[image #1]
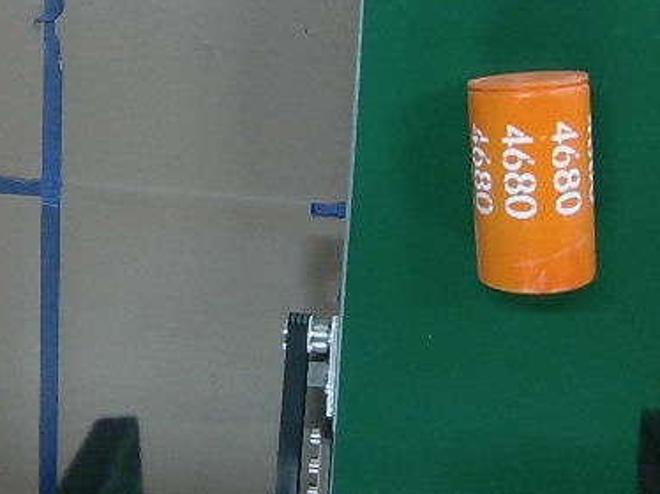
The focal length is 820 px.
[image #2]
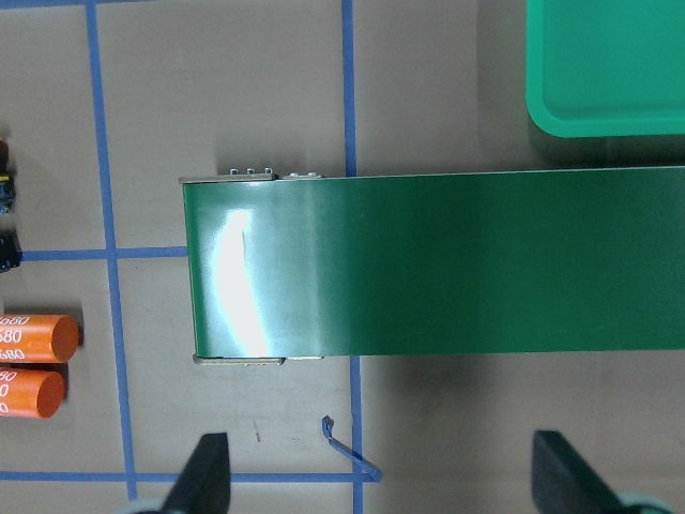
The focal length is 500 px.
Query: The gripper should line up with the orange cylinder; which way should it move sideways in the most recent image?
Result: Left.
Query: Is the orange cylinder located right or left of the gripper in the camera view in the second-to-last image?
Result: Right.
